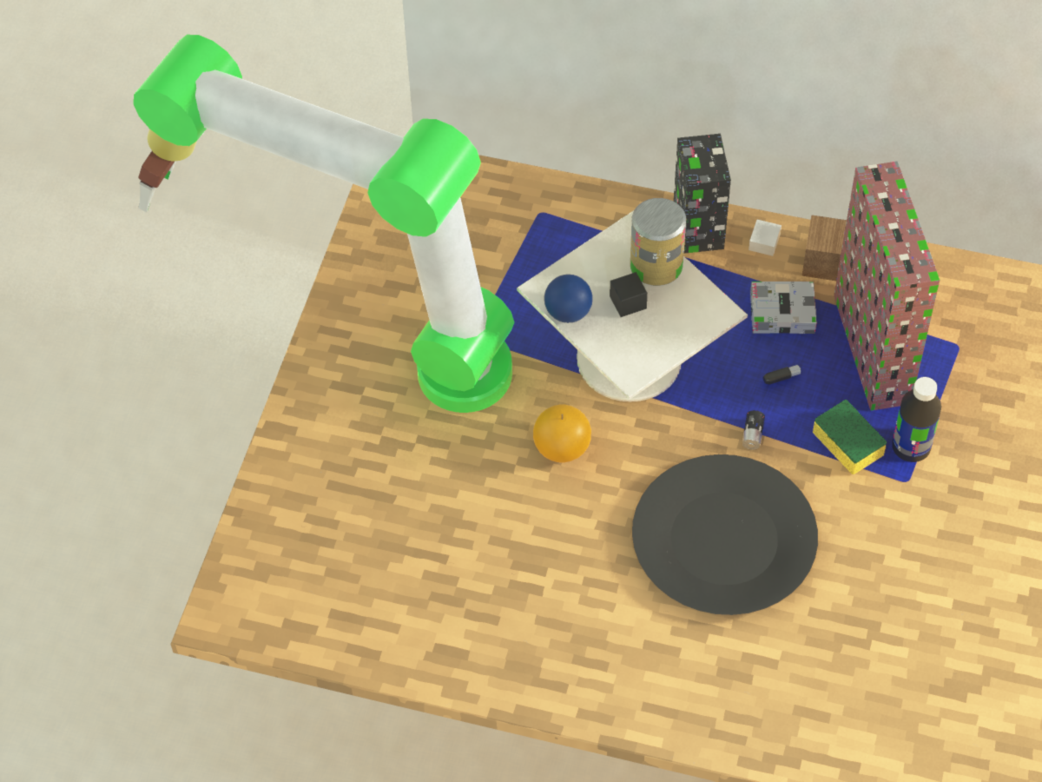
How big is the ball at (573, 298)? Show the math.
Real span ≈ 6.5 cm
Opposite edges: (544, 298), (592, 298)
Apparent span = 592 - 544 = 48 px
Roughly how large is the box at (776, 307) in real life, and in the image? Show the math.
Real span ≈ 9.1 cm
Opposite edges: (751, 307), (814, 307)
Apparent span = 814 - 751 = 63 px
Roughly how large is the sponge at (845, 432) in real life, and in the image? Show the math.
Real span ≈ 9.6 cm
Opposite edges: (826, 412), (873, 462)
Apparent span = sqrt((873 - 826)^2 + (462 - 412)^2) = 69 px
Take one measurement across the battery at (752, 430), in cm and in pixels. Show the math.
Real span ≈ 5.8 cm
Opposite edges: (750, 449), (756, 410)
Apparent span = sqrt((756 - 750)^2 + (449 - 410)^2) = 39 px
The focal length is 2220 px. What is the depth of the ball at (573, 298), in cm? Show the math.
Distance = focal length * real span / apparent span = 2220 * 6.5 / 48 = 300.6 cm
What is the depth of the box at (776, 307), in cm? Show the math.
Distance = focal length * real span / apparent span = 2220 * 9.1 / 63 = 320.7 cm
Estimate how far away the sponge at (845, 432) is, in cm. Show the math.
Distance = focal length * real span / apparent span = 2220 * 9.6 / 69 = 308.9 cm
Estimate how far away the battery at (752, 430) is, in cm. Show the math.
Distance = focal length * real span / apparent span = 2220 * 5.8 / 39 = 330.2 cm
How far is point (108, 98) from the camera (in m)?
4.39
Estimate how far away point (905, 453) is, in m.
3.08
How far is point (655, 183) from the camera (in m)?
3.70
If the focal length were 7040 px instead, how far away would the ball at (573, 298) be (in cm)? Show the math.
Distance = focal length * real span / apparent span = 7040 * 6.5 / 48 = 953.3 cm
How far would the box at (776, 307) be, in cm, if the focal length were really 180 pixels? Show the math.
Distance = focal length * real span / apparent span = 180 * 9.1 / 63 = 26.0 cm
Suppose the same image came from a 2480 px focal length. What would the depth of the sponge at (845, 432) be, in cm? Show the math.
Distance = focal length * real span / apparent span = 2480 * 9.6 / 69 = 345.0 cm
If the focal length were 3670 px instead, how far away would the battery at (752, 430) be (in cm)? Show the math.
Distance = focal length * real span / apparent span = 3670 * 5.8 / 39 = 545.8 cm
